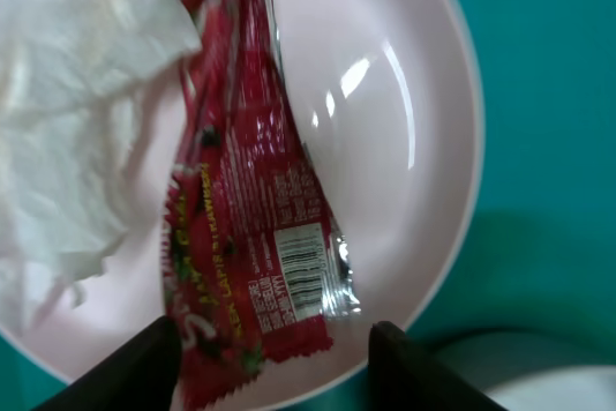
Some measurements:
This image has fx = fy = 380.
Prompt: Is the packet at (256, 264) inside 2 cm of the manipulator's finger tips? Answer yes or no.
Response: no

Prompt: What depth does the camera see the white tissue at (82, 49) at, in centimeters? Tell me briefly.
Response: Close to 11.2 cm.

Prompt: The white tissue at (82, 49): lateral and vertical shift needed to align the TCP, in centimeters? Answer in a sentence.
Response: I'd say 5.8 cm left and 6.5 cm up.

